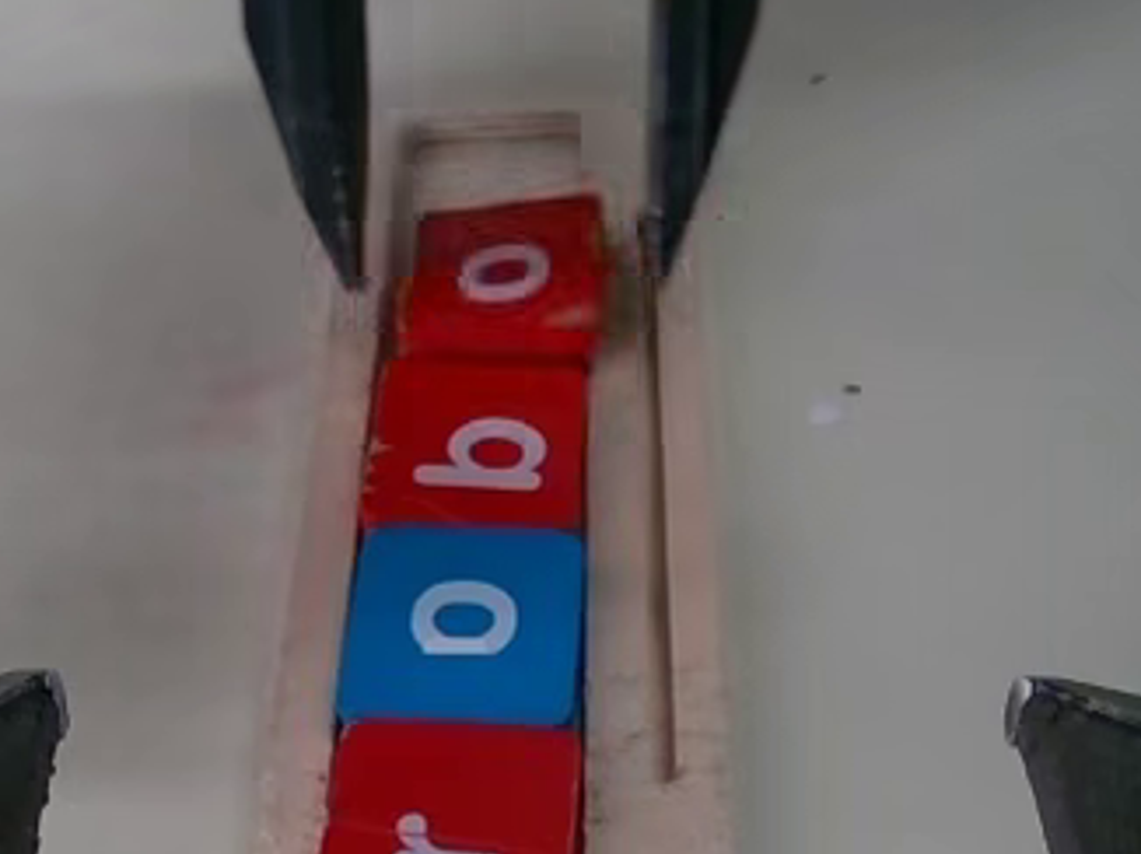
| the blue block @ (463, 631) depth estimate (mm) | 175 |
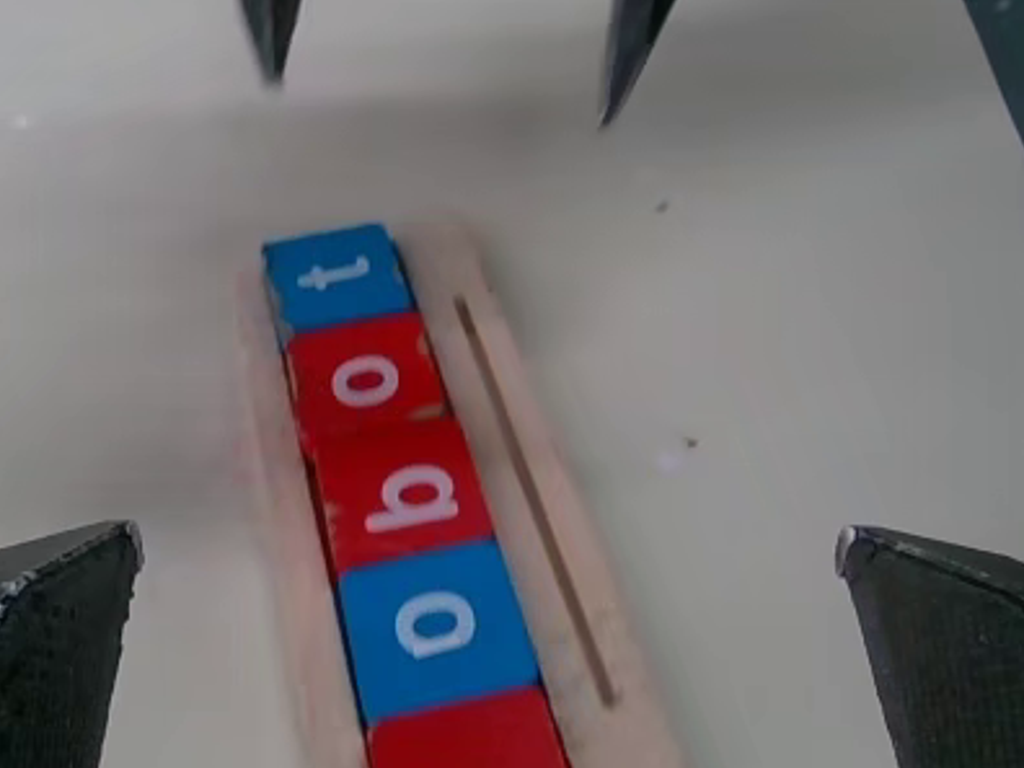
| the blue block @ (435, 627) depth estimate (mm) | 174 |
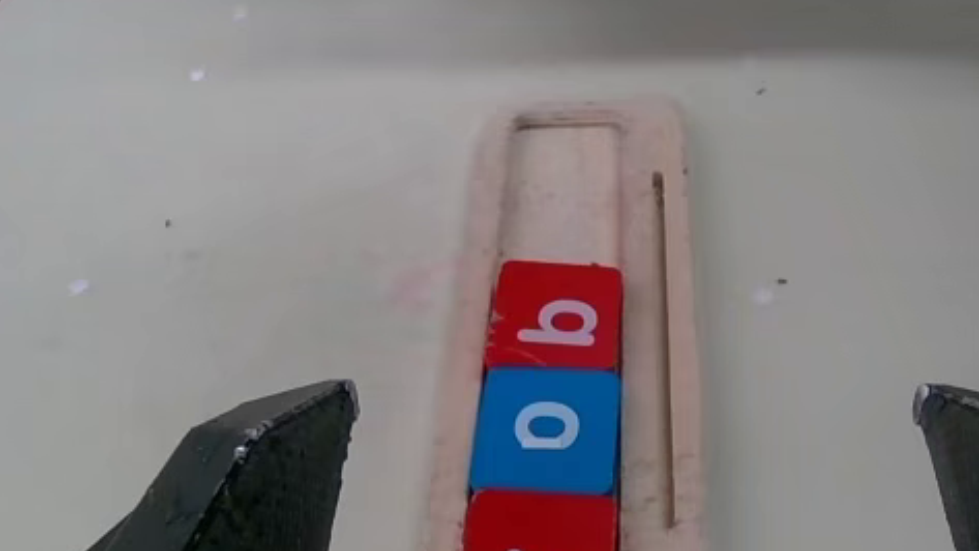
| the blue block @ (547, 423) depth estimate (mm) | 172 |
